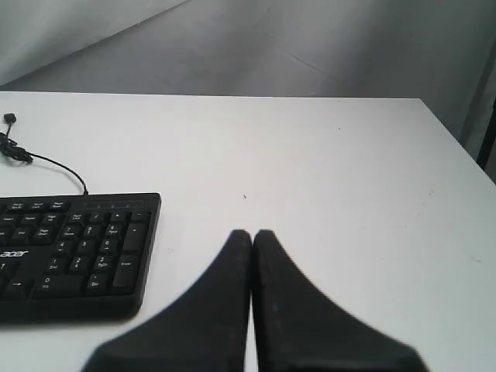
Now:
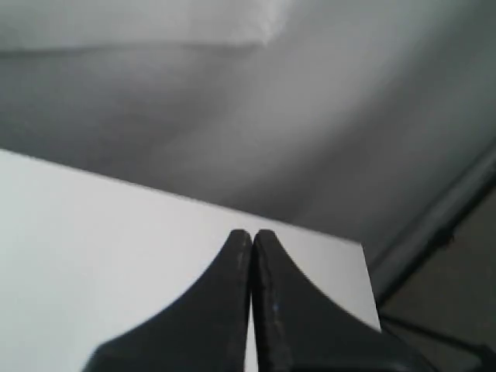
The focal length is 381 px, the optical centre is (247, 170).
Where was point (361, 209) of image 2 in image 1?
[414, 86]
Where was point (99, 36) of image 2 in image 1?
out of view
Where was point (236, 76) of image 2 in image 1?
out of view
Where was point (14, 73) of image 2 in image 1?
[97, 45]
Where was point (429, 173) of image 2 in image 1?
[467, 27]
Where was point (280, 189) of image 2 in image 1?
[333, 87]
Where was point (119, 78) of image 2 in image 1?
[175, 22]
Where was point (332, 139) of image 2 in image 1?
[364, 20]
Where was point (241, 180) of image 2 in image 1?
[295, 88]
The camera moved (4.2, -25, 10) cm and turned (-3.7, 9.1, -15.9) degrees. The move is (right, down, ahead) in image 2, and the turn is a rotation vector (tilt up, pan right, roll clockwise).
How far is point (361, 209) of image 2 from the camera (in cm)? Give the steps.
Same point in image 1: (414, 86)
Lens distortion: small
Without the rotation = (414, 86) rotated by (3.7, -9.1, 15.9) degrees = (367, 105)
Disparity in y = 105 - 209 = -104 px
Pixels from centre = 105 - 170 = -65 px
Depth = (focal length * move down - pixels from centre * move ahead) / disparity = (381 * (-25) - (-65) * 10) / (-104) = (-9525 - (-650)) / (-104) = -8875 / (-104) = 85.3 cm
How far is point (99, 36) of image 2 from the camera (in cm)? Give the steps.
Same point in image 1: out of view, so can't triangulate
Estimated depth ≈ 61.4 cm
